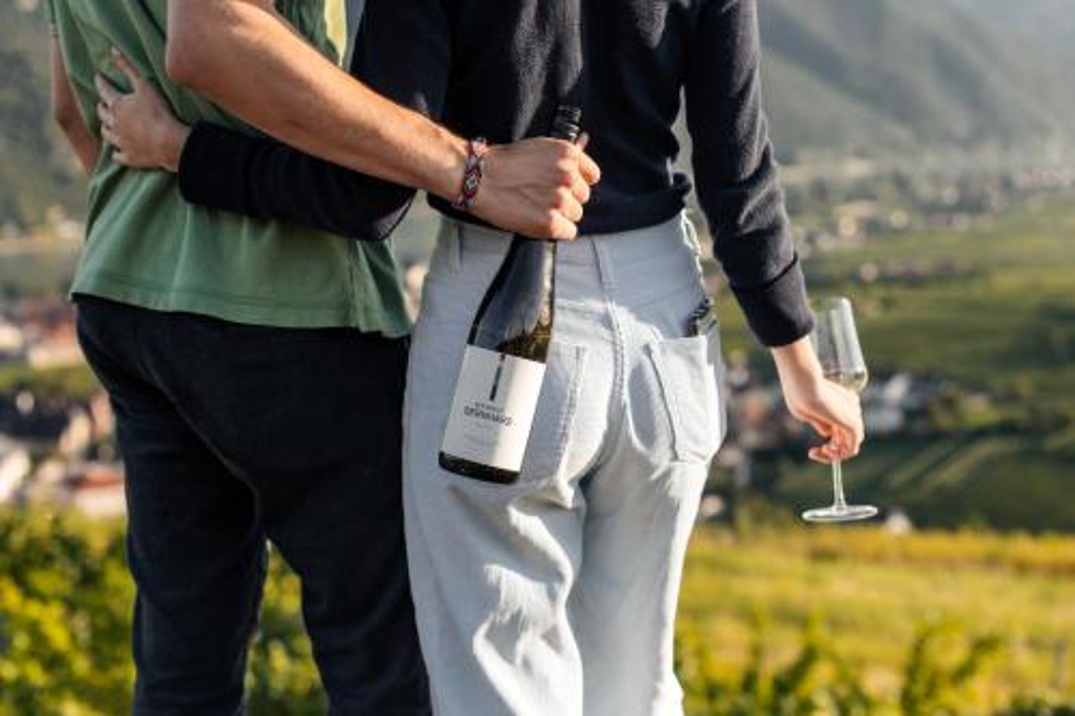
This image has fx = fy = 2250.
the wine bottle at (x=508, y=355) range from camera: 1.75 meters
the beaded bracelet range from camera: 1.74 meters
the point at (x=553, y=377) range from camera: 1.78 meters
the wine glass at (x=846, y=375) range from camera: 2.13 meters
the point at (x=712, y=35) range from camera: 1.80 meters
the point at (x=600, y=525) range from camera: 1.88 meters
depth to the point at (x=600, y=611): 1.91 meters
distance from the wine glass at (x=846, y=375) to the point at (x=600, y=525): 0.37 meters
